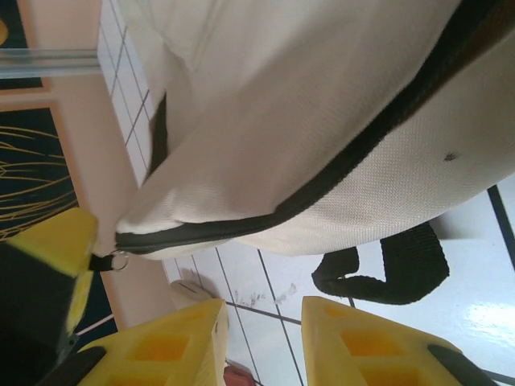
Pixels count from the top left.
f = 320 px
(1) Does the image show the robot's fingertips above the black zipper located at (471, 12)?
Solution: no
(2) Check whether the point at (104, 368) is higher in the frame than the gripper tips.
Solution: no
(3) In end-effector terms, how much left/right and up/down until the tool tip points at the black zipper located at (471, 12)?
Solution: right by 1.3 inches, then up by 3.0 inches
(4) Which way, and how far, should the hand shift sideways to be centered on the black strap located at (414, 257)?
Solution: right by 2.6 inches
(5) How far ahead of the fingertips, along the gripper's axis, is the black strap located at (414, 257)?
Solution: 1.7 inches
